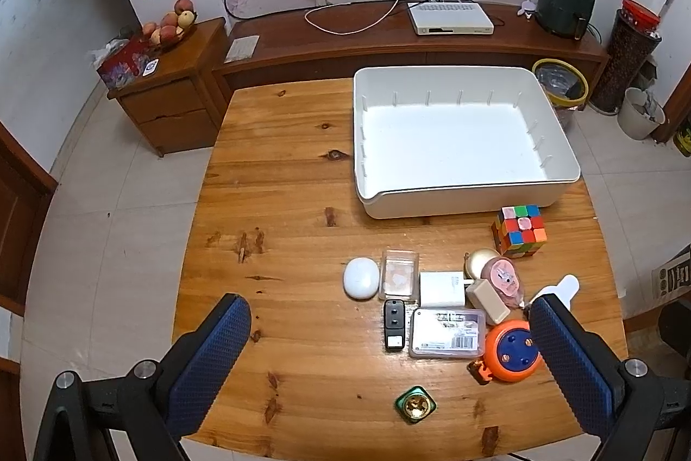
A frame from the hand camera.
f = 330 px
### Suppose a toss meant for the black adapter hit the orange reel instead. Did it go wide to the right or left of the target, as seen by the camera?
right

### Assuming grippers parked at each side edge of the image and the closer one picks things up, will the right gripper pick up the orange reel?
yes

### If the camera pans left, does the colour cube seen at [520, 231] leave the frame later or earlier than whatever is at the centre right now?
earlier

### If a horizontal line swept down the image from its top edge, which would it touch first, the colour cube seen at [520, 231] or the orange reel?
the colour cube

